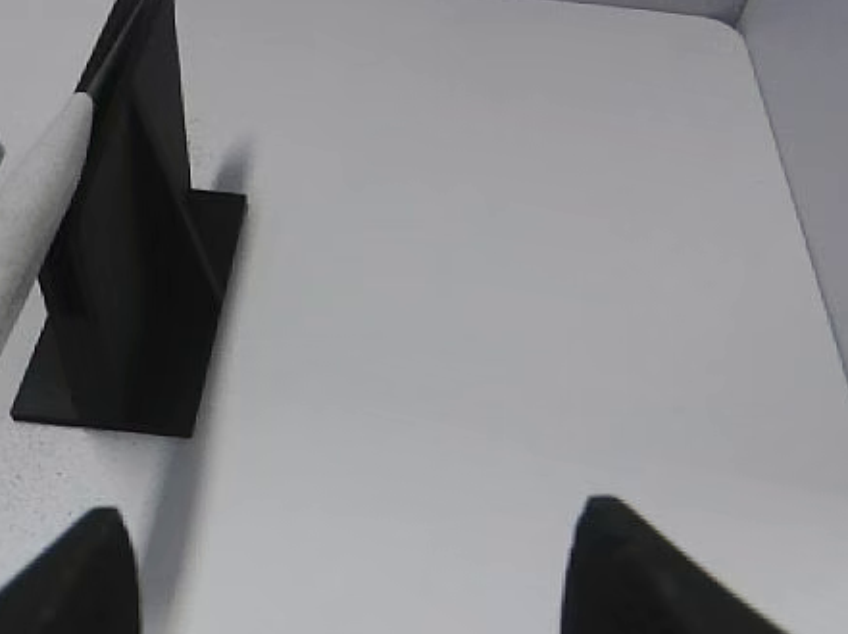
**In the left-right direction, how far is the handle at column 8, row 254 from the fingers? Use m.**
0.097 metres to the left

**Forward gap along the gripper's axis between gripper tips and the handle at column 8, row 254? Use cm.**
roughly 16.5 centimetres

